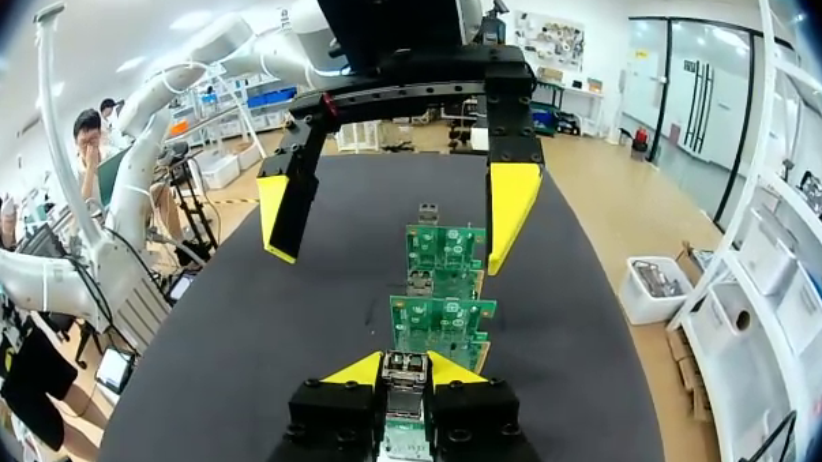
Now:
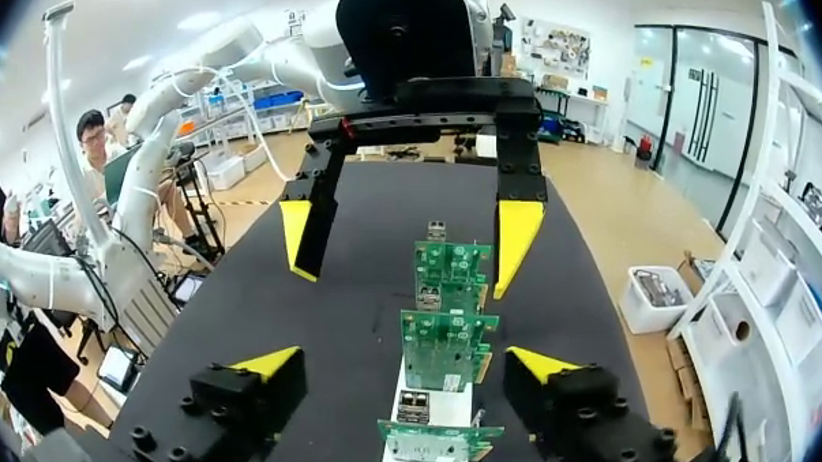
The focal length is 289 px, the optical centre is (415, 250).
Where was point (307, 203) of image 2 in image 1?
[284, 178]
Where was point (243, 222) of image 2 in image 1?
[237, 219]
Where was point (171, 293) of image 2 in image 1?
[166, 293]
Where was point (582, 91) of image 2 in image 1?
[577, 84]
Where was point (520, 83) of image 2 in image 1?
[510, 50]
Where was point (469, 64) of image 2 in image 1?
[456, 36]
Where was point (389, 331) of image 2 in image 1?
[382, 324]
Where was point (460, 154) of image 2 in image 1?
[454, 147]
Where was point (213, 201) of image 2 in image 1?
[208, 200]
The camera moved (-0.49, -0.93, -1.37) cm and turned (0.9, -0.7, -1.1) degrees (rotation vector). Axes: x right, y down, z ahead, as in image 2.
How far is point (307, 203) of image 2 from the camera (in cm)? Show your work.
In image 1: (284, 178)
Lens distortion: too large to triangulate
Depth ≈ 13.3 cm
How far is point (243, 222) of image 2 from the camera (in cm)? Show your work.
In image 1: (237, 219)
Lens distortion: too large to triangulate
Depth ≈ 201.2 cm
